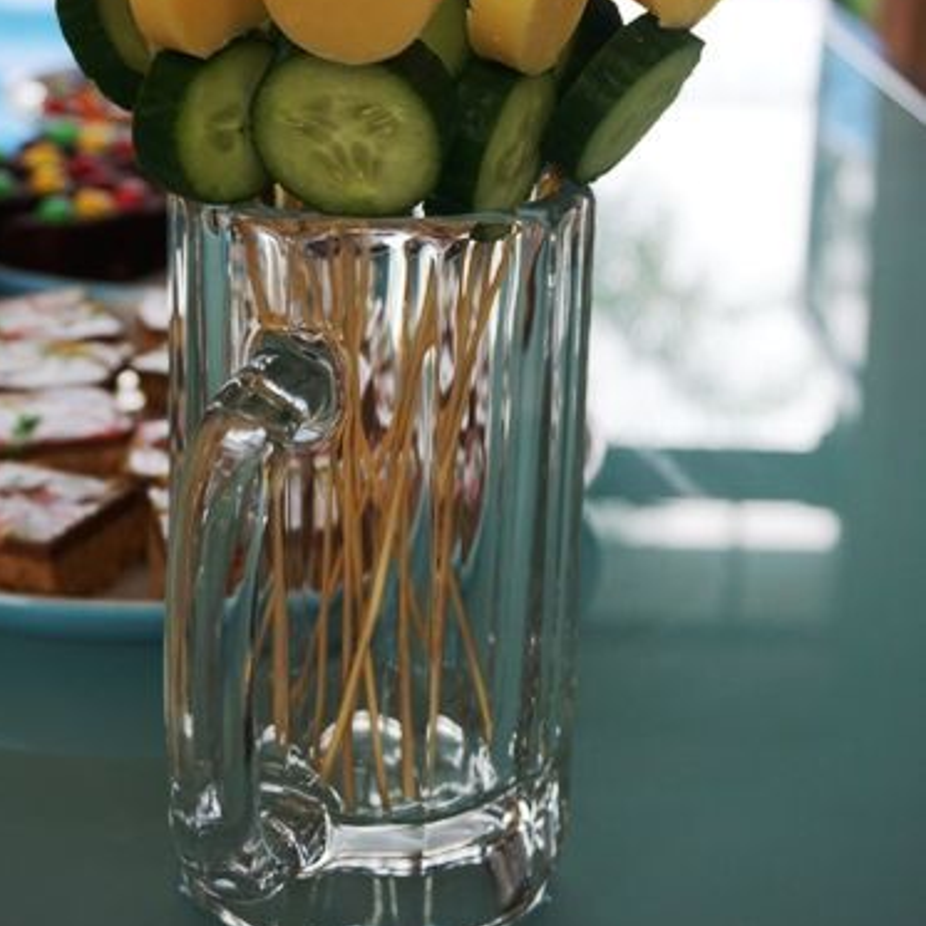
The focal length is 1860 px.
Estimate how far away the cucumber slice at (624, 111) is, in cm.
50.5
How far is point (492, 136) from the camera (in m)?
0.493
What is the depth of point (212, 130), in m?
0.496
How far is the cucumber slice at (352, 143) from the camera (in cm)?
48.0
